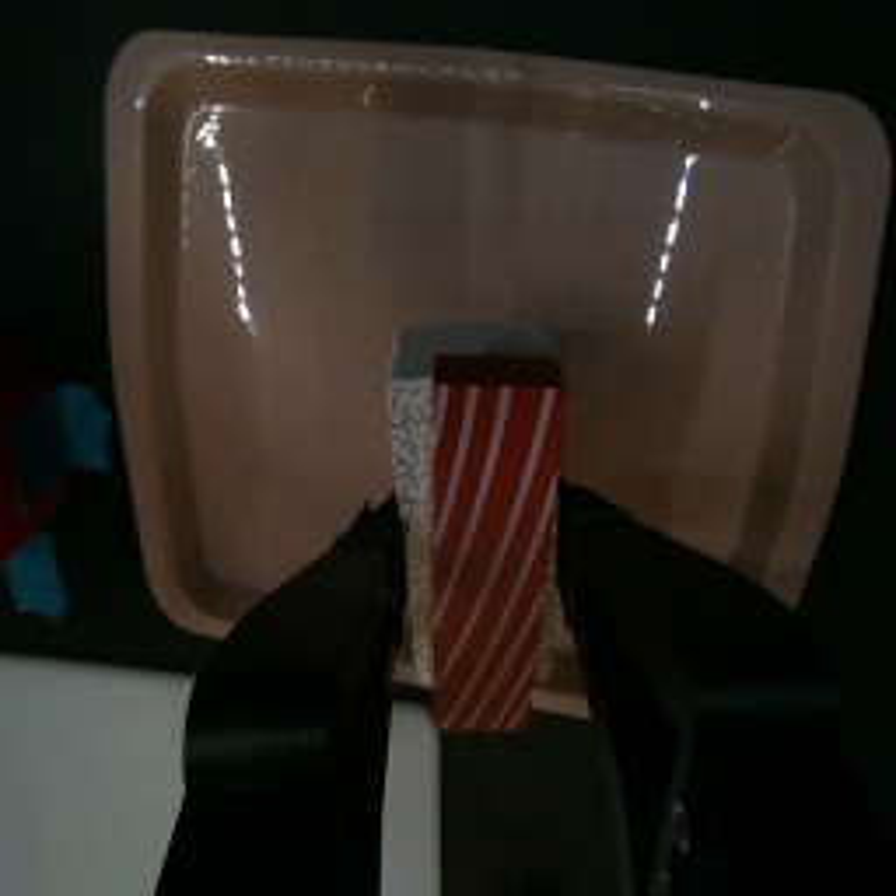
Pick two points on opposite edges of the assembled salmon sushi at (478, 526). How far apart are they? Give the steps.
True size ≈ 3.3 cm
Edge pixels: (407, 526), (554, 526)
Size in the image = 554 − 407 = 147 px
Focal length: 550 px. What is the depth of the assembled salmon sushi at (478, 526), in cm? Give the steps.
Depth = focal length × true size ÷ size in the image = 550 × 3.3 ÷ 147 = 12.3 cm
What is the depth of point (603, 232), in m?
0.16
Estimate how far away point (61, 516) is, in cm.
21.0
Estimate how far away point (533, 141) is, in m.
0.15
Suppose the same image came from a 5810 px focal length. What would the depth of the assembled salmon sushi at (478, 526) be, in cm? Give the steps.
Depth = focal length × true size ÷ size in the image = 5810 × 3.3 ÷ 147 = 130.4 cm
